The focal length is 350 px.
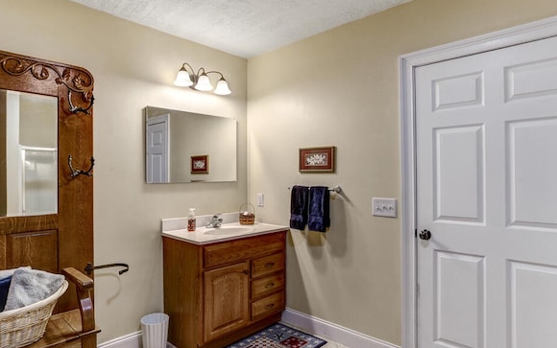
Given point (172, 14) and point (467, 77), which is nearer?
point (467, 77)

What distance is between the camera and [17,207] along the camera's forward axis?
2040mm

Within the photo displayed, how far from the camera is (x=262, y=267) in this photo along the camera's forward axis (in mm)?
2800

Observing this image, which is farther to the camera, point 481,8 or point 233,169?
point 233,169

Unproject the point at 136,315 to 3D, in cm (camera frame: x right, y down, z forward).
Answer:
(-104, 105, 256)

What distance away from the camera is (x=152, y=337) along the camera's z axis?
2420mm

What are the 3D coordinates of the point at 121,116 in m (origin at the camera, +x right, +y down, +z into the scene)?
(-1.13, -0.41, 2.53)

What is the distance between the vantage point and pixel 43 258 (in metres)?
2.09

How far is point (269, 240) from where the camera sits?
2855 millimetres

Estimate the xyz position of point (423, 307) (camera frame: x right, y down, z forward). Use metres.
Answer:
(0.93, 0.86, 2.21)

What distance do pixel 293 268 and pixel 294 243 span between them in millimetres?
216

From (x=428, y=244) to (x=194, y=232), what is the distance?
5.60ft

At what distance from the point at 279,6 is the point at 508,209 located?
189cm

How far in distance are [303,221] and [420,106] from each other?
3.98ft

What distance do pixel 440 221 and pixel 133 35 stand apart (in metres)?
2.50

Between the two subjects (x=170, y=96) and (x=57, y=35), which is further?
(x=170, y=96)

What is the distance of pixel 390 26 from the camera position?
93.3 inches

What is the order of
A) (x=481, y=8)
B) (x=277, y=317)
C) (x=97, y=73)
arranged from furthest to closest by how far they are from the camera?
(x=277, y=317) > (x=97, y=73) > (x=481, y=8)

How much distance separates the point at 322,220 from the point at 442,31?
59.0 inches

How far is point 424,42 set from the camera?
221cm

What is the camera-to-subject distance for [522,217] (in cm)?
186

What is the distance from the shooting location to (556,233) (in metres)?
1.75

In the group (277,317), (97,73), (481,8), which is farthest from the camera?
(277,317)
